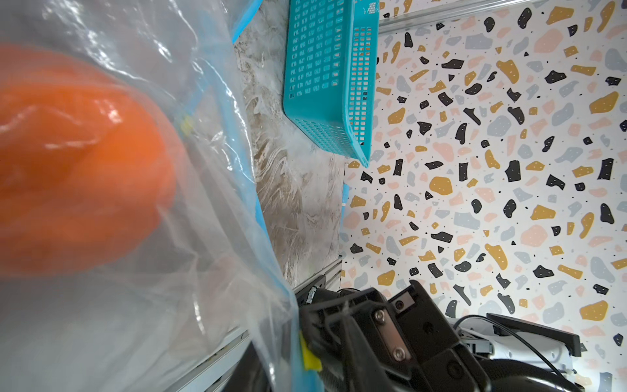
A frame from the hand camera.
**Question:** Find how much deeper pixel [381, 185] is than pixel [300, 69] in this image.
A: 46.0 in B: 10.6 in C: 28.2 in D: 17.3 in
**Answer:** D

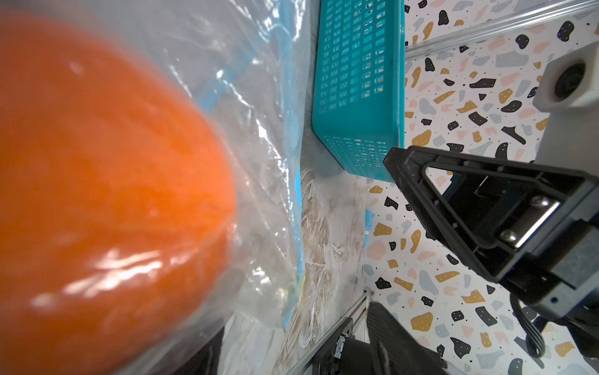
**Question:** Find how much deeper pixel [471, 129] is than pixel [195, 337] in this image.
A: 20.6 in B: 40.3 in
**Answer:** A

